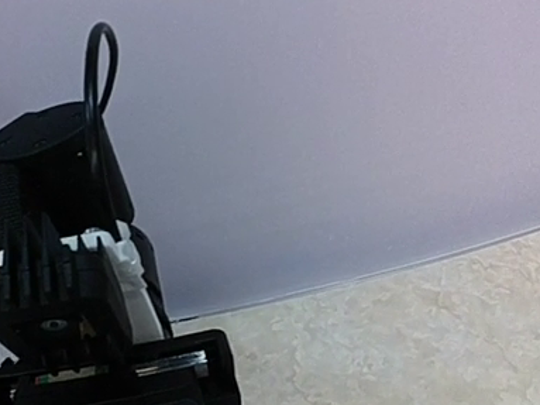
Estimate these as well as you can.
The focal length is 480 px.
Is the point at x=229, y=230 farther from the camera than the point at x=433, y=325, or is it the other way around?
The point at x=229, y=230.
Is the point at x=377, y=291 in front of the point at x=508, y=400, as seen from the camera? True or false?
False.
Give me the range from the camera to the point at x=413, y=109. A rough figure will do.
58 cm.
Based on this photo, what's the distance between the point at x=413, y=109 and the point at x=463, y=198? A rough figure will do.
16 cm.
What's the z-distance of the point at x=463, y=198 from the camera? A rough figure will do.
66 cm.
need distance the point at x=433, y=325 to the point at x=489, y=270
A rough figure will do.
13 cm.
In this picture, how far from the camera is the point at x=489, y=270? A rough figure will do.
60 cm.
